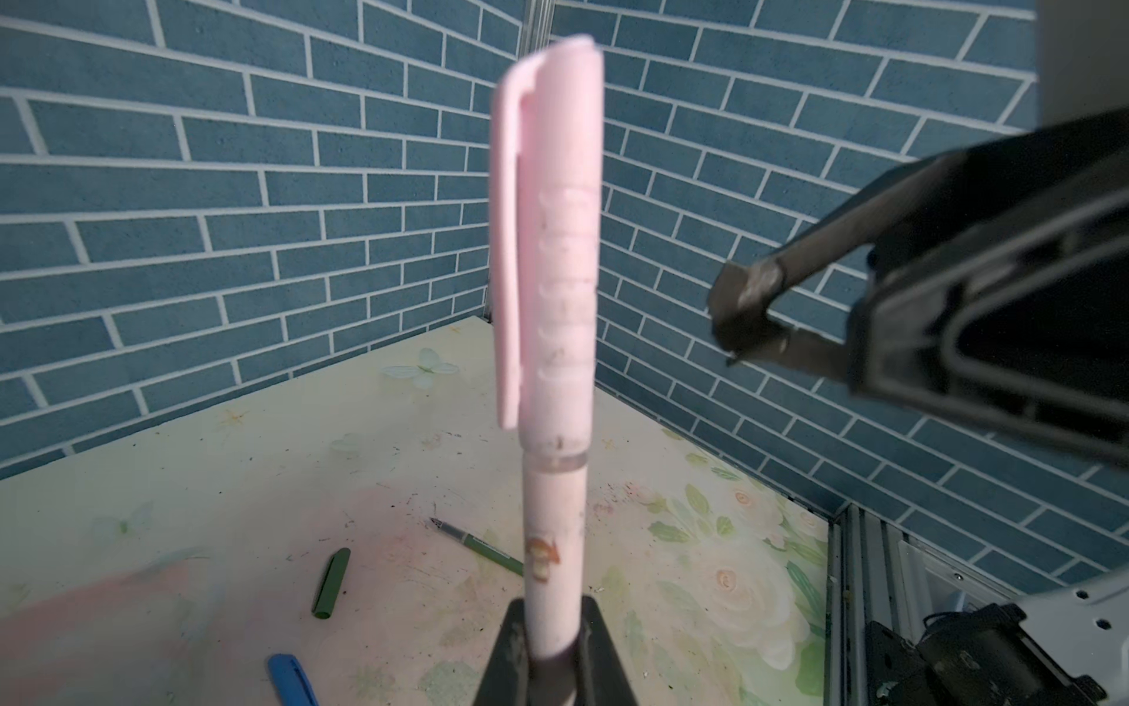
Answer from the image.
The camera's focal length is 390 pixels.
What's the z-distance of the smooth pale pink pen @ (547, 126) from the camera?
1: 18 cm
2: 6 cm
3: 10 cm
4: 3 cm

2

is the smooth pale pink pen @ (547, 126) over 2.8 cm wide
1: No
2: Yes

1

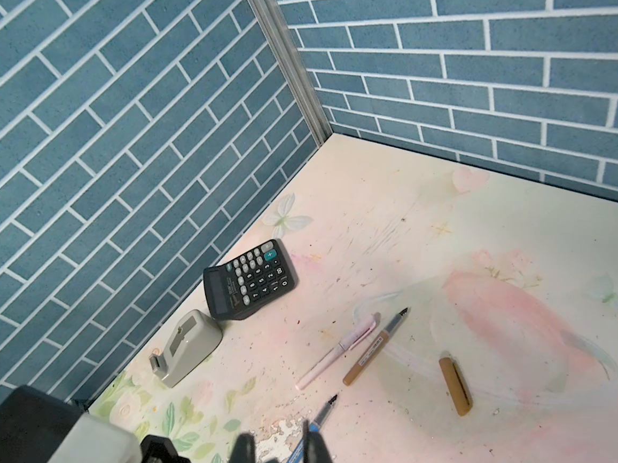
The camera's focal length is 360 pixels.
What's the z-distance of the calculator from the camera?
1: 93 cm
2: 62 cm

2

